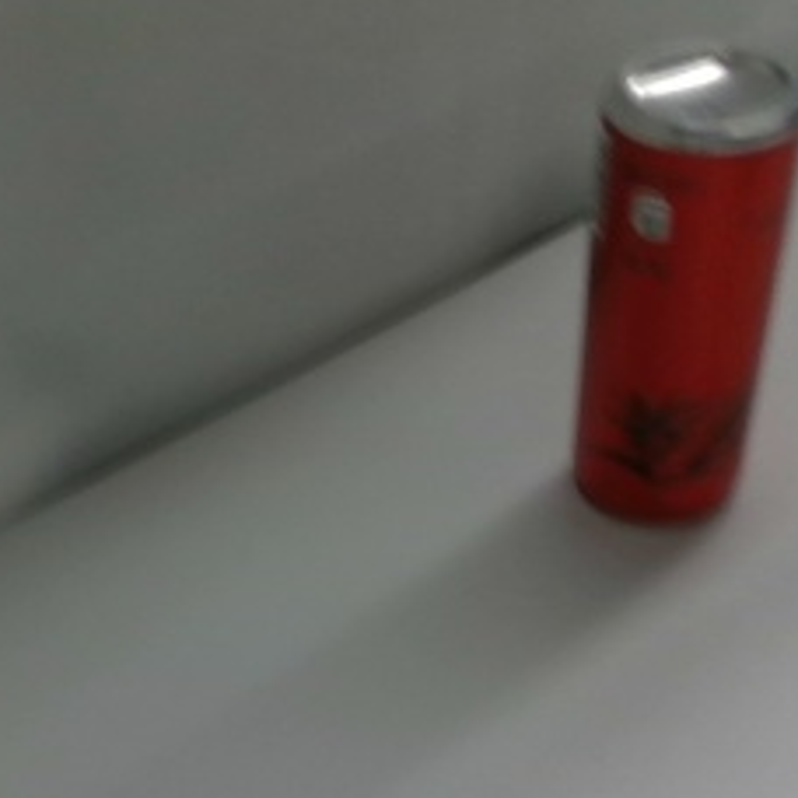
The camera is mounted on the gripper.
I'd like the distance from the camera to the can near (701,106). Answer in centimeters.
around 41.7 centimeters
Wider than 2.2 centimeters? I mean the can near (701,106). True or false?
true
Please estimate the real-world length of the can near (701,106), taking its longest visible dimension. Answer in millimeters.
around 135 millimeters
